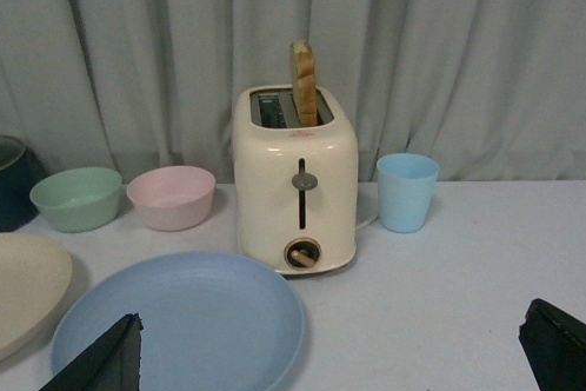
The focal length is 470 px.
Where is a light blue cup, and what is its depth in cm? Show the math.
Pixel: (404, 211)
Endpoints: (407, 153), (407, 232)
Apparent size = 232 − 153 = 79 px
Actual size ≈ 10.4 cm
Distance = focal length × actual size ÷ apparent size = 470 × 10.4 ÷ 79 = 61.9 cm
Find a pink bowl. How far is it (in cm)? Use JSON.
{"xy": [181, 211], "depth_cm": 59.9}
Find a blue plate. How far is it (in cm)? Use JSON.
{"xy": [222, 318], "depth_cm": 47.0}
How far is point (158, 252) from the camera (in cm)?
57.6
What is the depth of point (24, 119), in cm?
65.8
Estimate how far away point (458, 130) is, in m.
0.665
